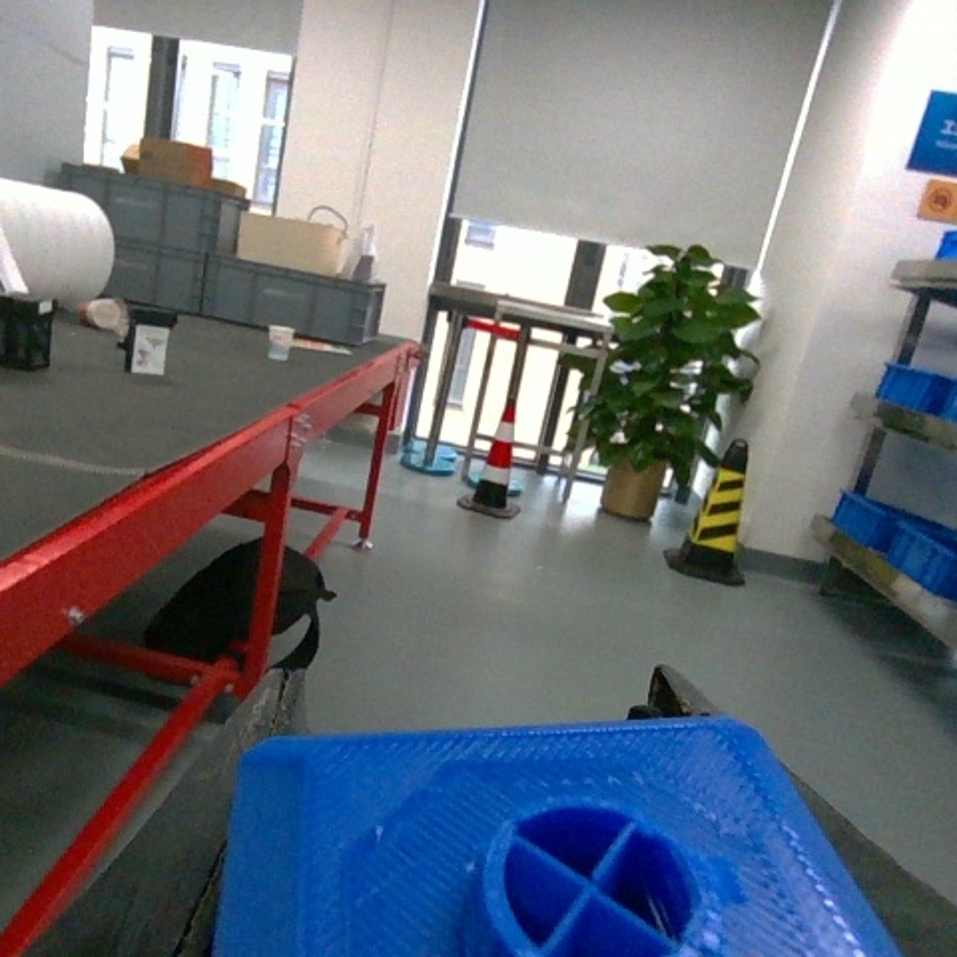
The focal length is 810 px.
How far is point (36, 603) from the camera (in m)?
0.762
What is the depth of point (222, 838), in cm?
6.8
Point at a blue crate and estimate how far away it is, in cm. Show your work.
Pixel: (633, 838)
Edge pixels: (230, 837), (824, 837)
Apparent size = 824 − 230 = 594 px
Real size ≈ 4.6 cm
Distance from the camera = focal length × real size ÷ apparent size = 810 × 4.6 ÷ 594 = 6.3 cm
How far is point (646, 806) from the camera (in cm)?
6.5
